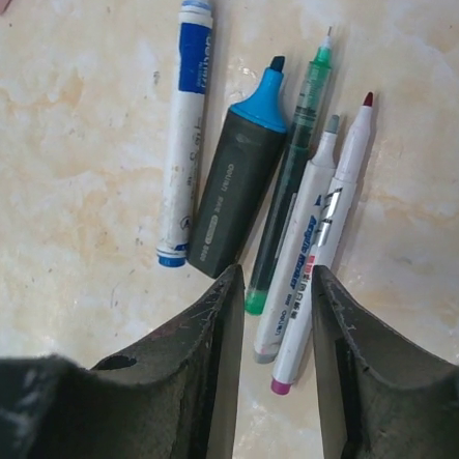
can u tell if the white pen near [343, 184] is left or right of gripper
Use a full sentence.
Measured against the claw, the white pen near [343, 184] lies right.
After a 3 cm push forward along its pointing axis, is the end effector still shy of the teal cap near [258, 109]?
yes
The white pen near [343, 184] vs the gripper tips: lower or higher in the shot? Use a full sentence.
In the shot, the white pen near [343, 184] appears higher than the gripper tips.
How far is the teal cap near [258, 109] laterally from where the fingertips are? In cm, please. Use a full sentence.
To be in line with the teal cap near [258, 109], the fingertips should slide 0.8 cm left.
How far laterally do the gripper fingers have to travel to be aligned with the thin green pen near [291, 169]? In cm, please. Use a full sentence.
The lateral move that lines the hand up with the thin green pen near [291, 169] is 0.5 cm right.
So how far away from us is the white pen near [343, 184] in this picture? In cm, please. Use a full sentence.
The range from the camera to the white pen near [343, 184] is 17.6 cm.
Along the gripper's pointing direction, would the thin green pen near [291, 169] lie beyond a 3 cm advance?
yes
